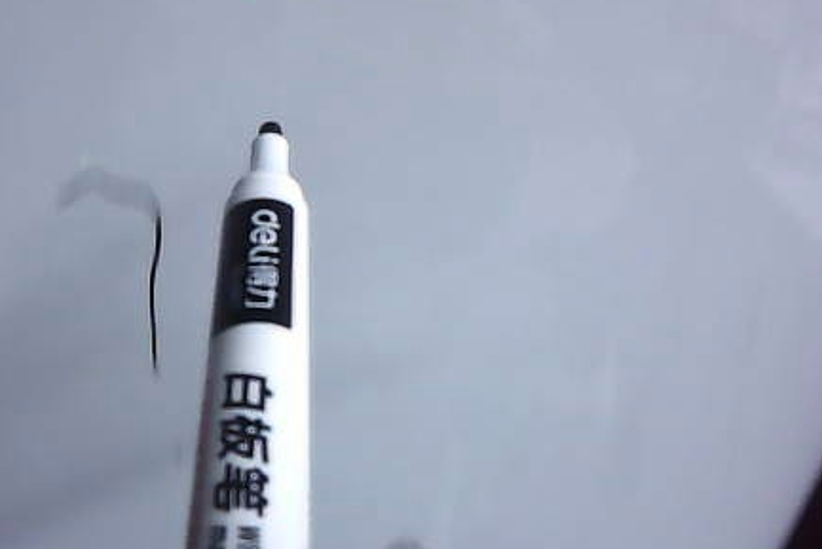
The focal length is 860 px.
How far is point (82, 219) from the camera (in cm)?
41.8
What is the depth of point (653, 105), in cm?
32.9
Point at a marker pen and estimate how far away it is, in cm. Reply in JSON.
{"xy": [247, 534], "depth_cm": 9.5}
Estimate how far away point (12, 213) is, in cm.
42.8
